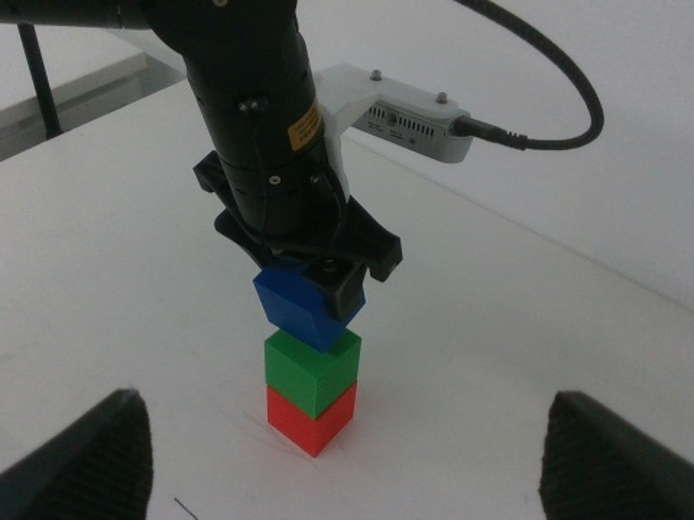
[request] Compute the depth of point 307,328 in camera coordinates. In cm, please. Leave out the unit.
[reply] 42.1
[request] Which is more close to camera, point 448,499 or point 545,393?
[reply] point 448,499
[request] Is it more than 15 cm from the camera to point 654,458? Return a boolean.
[reply] false
[request] does point 613,68 sit further than 30 cm away from the lens
Return a boolean.
[reply] true
[request] Camera distance of point 587,260, in cm? Leave out the unit.
[reply] 70.9
[request] Please compute the straight-line distance between point 587,260 and point 654,458. In cm, please. Leave out the unit.
[reply] 65.2
[request] distance from camera to point 354,360, in cm? Leave out the unit.
[reply] 47.6
[request] What distance is there between point 448,499 and point 545,393, in cm? Leave out the unit.
[reply] 14.1
